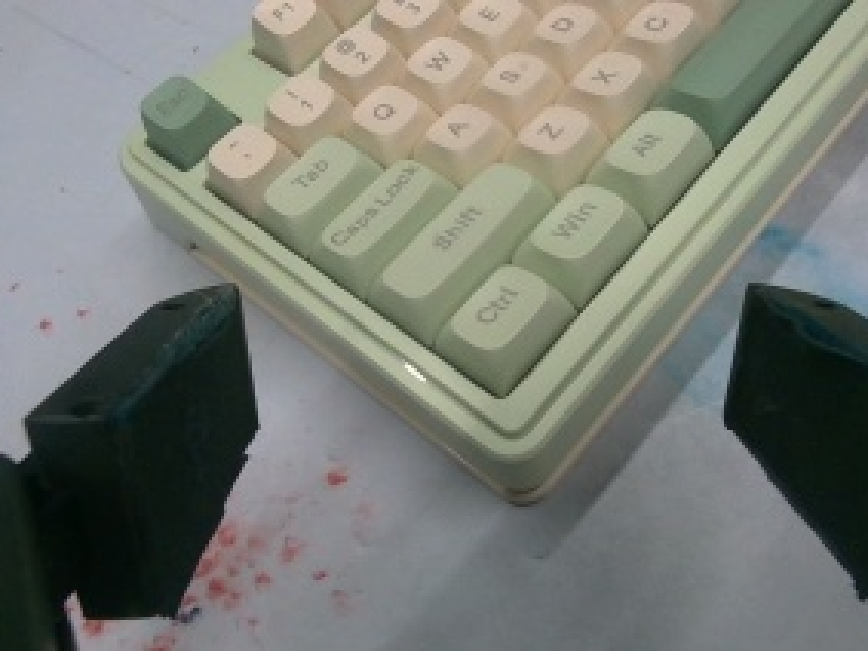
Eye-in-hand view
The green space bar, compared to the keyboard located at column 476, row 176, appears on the right side in the image.
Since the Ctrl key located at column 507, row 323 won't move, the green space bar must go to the left in the image to meet it.
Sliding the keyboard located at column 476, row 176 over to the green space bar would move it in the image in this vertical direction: up.
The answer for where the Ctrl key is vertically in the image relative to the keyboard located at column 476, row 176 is down.
